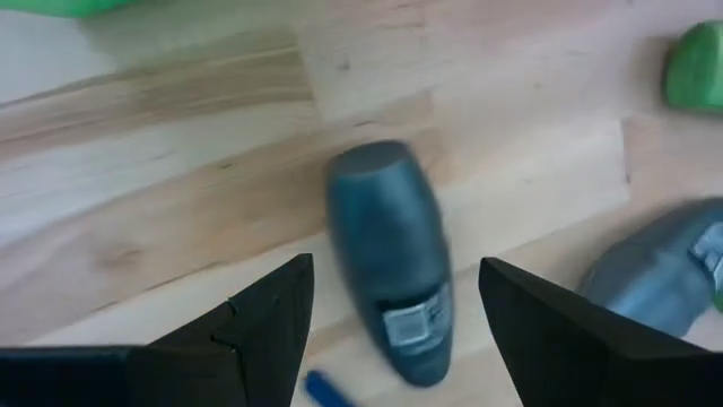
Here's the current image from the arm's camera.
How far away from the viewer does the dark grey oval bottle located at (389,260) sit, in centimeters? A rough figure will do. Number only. 13
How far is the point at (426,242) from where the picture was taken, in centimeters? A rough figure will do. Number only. 13
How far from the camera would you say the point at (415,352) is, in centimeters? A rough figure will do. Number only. 15
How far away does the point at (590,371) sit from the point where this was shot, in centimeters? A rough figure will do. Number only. 6
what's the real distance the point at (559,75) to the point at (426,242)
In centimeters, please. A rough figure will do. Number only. 11
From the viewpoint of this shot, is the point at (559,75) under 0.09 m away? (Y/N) N.
